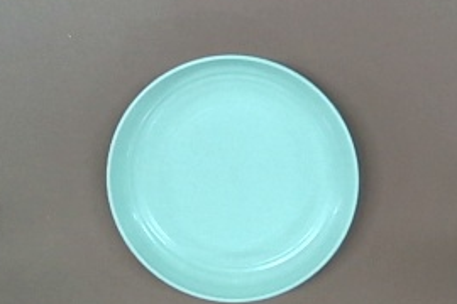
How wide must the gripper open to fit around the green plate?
Approx. 20.0 cm
